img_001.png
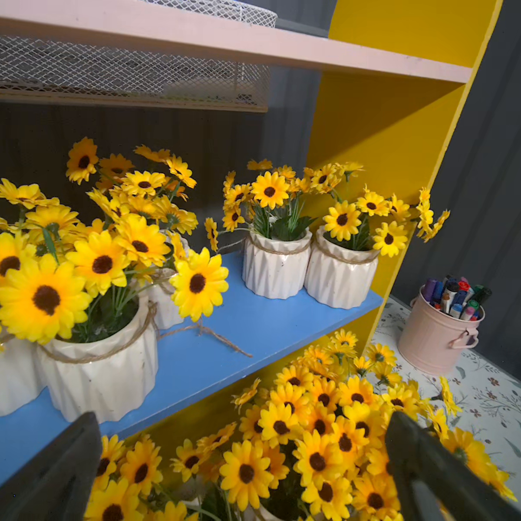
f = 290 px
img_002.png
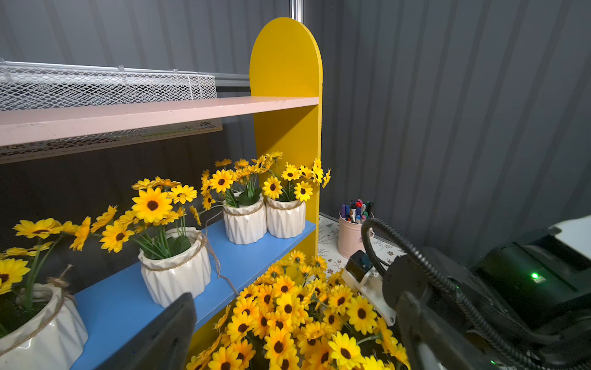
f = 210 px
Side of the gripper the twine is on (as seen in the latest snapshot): left
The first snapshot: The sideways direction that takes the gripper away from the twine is right.
